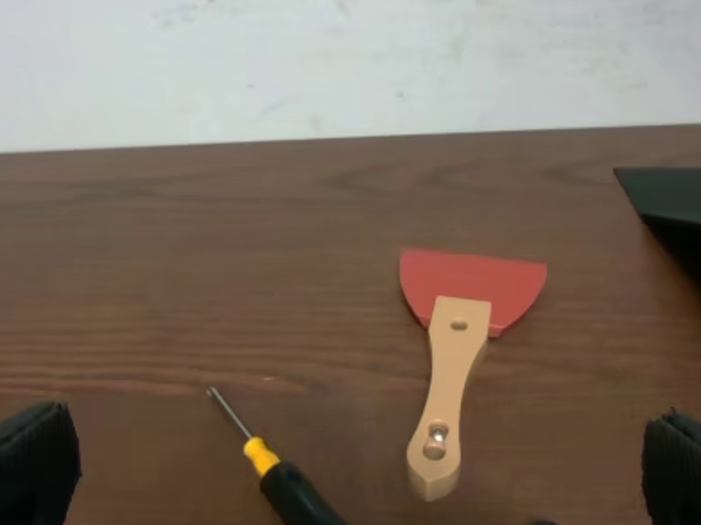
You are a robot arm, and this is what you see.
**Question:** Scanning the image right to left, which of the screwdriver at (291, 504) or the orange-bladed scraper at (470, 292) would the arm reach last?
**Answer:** the screwdriver

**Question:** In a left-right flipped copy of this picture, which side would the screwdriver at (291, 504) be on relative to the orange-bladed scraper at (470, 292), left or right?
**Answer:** right

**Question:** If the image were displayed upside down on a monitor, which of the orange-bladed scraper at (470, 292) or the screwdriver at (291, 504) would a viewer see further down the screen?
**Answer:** the orange-bladed scraper

